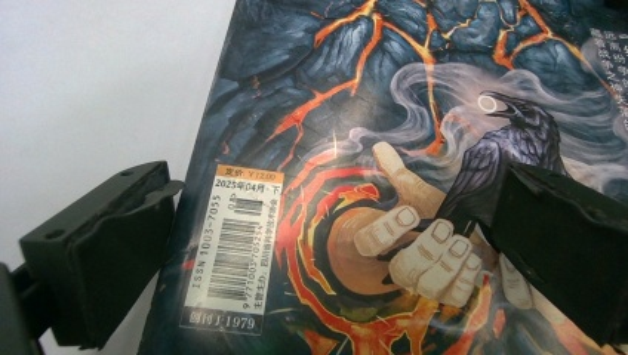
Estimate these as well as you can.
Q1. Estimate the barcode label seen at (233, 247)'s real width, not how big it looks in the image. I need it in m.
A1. 0.018m.

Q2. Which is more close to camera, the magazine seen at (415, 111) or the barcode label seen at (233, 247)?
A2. The barcode label.

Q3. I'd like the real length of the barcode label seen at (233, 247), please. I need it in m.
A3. 0.040m.

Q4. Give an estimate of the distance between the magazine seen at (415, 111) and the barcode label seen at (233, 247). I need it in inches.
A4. 2.6in.

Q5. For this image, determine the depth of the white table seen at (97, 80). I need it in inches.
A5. 4.3in.

